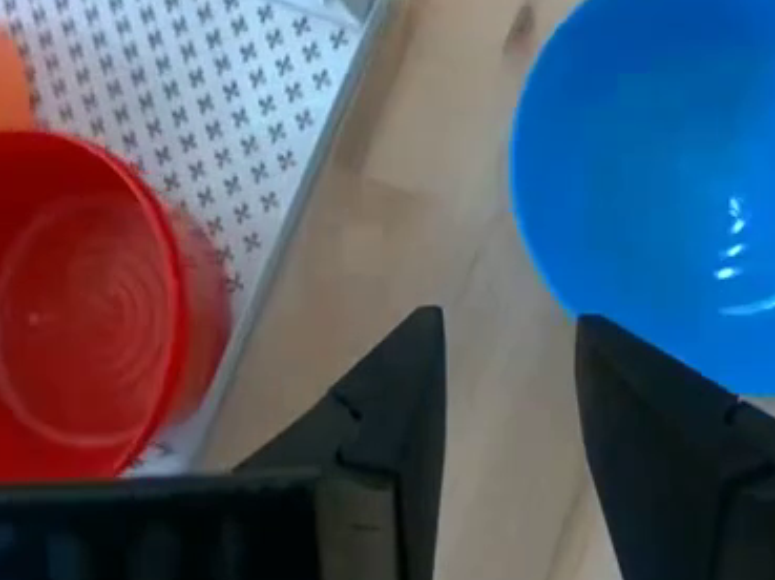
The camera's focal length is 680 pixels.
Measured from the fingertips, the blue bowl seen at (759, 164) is 14.0 cm away.
